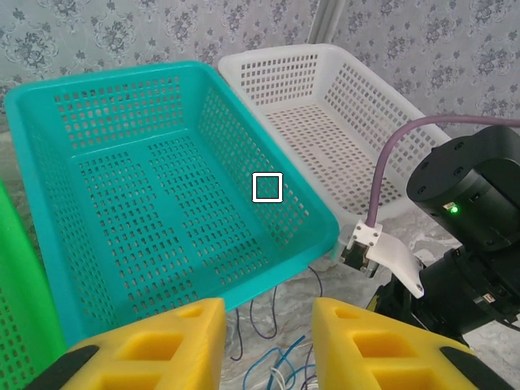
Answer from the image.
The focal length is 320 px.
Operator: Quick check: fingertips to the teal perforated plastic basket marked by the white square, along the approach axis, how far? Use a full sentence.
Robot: Moving straight along its axis, the tool tip reaches the level of the teal perforated plastic basket marked by the white square after 30.4 centimetres.
